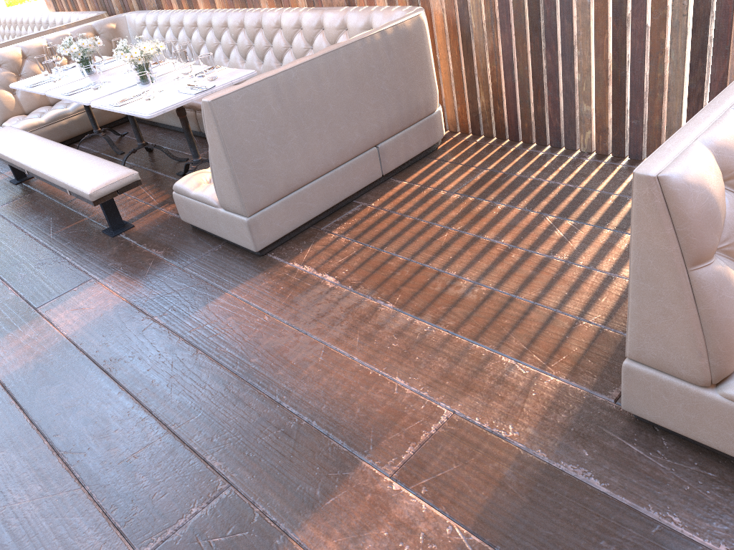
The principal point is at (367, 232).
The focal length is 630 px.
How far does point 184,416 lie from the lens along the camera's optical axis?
234 cm

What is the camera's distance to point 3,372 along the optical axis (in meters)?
2.81

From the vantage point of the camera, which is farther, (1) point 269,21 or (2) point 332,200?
(1) point 269,21

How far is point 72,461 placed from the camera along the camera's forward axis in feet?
7.37

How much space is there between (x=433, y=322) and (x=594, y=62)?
1765mm

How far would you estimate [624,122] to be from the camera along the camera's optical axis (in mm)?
3392

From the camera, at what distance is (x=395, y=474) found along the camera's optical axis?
1941 millimetres

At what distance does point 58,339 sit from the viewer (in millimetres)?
2953

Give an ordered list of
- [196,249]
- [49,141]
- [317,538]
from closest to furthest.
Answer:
1. [317,538]
2. [196,249]
3. [49,141]

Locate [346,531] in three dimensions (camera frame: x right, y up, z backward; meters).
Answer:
(-0.06, -0.85, -1.80)

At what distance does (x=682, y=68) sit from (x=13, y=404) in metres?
3.35

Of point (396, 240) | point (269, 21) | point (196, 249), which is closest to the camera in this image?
point (396, 240)

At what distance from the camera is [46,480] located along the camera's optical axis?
7.19 ft

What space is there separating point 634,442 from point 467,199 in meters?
1.75

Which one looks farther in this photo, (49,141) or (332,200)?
(49,141)

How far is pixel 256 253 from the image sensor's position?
10.8 ft

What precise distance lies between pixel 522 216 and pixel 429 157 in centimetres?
101

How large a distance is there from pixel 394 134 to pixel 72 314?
6.54 ft

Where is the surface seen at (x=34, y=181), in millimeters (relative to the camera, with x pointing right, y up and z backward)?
(-2639, 402, -5026)

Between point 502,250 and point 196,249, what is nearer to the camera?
point 502,250

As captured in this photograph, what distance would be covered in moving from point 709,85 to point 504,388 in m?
1.94

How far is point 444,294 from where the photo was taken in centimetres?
270

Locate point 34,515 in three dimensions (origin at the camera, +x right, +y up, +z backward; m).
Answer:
(-1.08, -0.92, -2.07)
